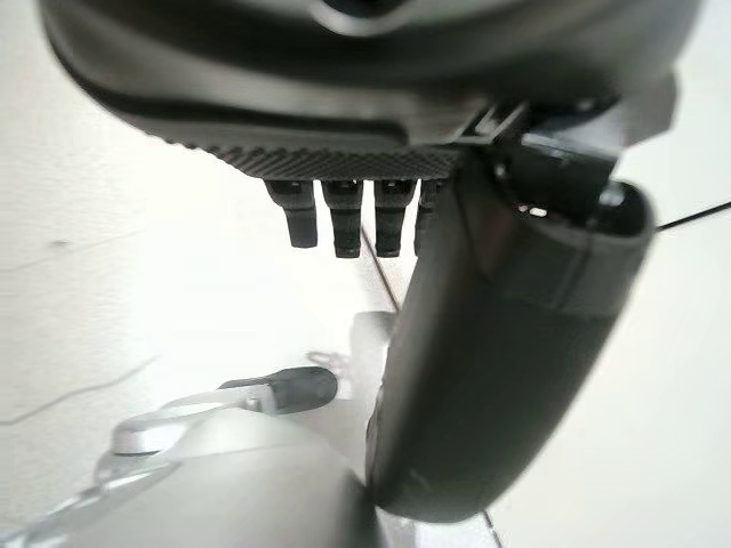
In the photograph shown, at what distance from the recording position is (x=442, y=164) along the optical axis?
6.4 cm

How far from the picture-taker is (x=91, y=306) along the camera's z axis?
0.545 metres

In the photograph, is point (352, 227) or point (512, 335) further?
point (352, 227)

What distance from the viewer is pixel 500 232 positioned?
47 mm

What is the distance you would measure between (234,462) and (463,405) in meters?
0.077

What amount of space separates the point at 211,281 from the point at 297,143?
58.5 cm

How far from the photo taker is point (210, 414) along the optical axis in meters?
0.135

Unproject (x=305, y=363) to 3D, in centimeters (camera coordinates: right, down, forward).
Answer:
(-12.3, 12.2, 57.0)

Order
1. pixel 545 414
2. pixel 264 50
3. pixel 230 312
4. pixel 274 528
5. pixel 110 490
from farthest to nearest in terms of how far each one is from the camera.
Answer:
pixel 230 312
pixel 110 490
pixel 274 528
pixel 545 414
pixel 264 50

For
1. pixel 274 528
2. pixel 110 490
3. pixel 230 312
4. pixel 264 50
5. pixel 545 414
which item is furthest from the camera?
pixel 230 312

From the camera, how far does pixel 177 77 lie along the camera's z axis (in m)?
0.047

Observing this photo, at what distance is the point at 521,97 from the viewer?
0.158ft

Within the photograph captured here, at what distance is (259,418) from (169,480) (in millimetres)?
41

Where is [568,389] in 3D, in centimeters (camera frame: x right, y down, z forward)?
(3.3, 1.8, 6.2)

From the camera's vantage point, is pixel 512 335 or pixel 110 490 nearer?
pixel 512 335

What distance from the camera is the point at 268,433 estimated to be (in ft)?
0.448

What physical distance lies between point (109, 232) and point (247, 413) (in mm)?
600

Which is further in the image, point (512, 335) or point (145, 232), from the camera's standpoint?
point (145, 232)

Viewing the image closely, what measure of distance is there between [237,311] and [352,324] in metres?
0.192

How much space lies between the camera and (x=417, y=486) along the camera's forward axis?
7.9cm

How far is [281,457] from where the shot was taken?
0.342 ft

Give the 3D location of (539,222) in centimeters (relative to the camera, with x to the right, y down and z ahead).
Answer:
(2.1, -0.9, 4.6)

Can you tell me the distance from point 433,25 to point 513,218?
24mm
